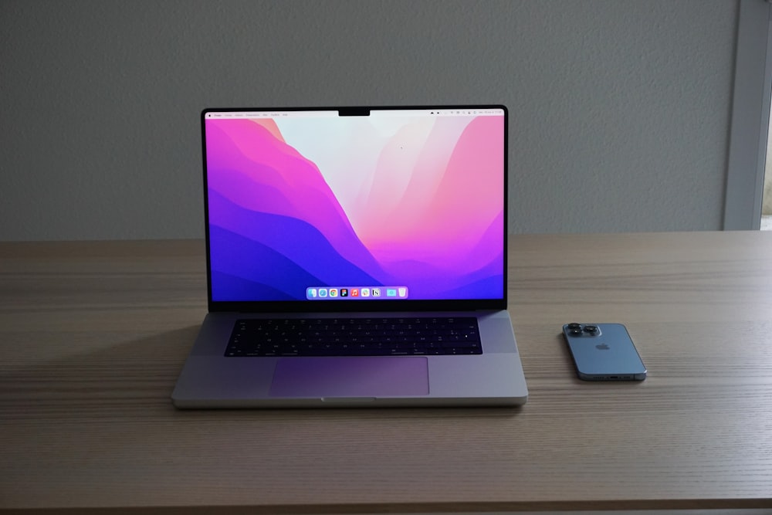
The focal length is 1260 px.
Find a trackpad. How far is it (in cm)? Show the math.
Location: (350, 377)
Opposite edges: (273, 377), (428, 376)
Span in the image = sqrt((428 - 273)**2 + (377 - 376)**2) = 155 px
Physical span ~ 16.1 cm
Distance from the camera = focal length * physical span / span in the image = 1260 * 16.1 / 155 = 130.9 cm
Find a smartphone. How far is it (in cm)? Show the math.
Location: (604, 352)
Opposite edges: (563, 330), (645, 374)
Span in the image = sqrt((645 - 563)**2 + (374 - 330)**2) = 93 px
Physical span ~ 10.1 cm
Distance from the camera = focal length * physical span / span in the image = 1260 * 10.1 / 93 = 136.8 cm
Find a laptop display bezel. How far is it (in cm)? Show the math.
Location: (360, 303)
Opposite edges: (205, 243), (506, 229)
Span in the image = sqrt((506 - 205)**2 + (243 - 229)**2) = 301 px
Physical span ~ 34.7 cm
Distance from the camera = focal length * physical span / span in the image = 1260 * 34.7 / 301 = 145.3 cm
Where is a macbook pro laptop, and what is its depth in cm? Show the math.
Location: (354, 259)
Opposite edges: (209, 303), (506, 216)
Span in the image = sqrt((506 - 209)**2 + (303 - 216)**2) = 309 px
Physical span ~ 35.3 cm
Distance from the camera = focal length * physical span / span in the image = 1260 * 35.3 / 309 = 143.9 cm
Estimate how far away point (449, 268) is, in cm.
144.2
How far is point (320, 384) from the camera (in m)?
1.30
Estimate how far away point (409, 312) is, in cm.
144.3
